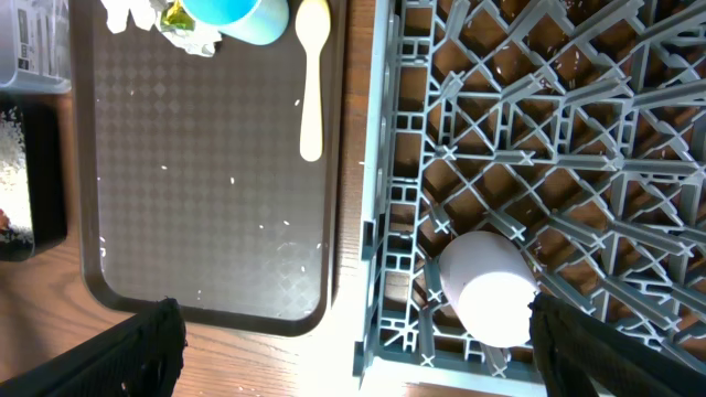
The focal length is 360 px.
Side of the gripper the brown tray located at (210, 204) is on (as seen in the image): left
From the camera's view, the yellow spoon located at (312, 25) is located, with respect to the hand, on the left.
In image terms, the vertical direction the brown tray located at (210, 204) must move to reach the yellow spoon located at (312, 25) is up.
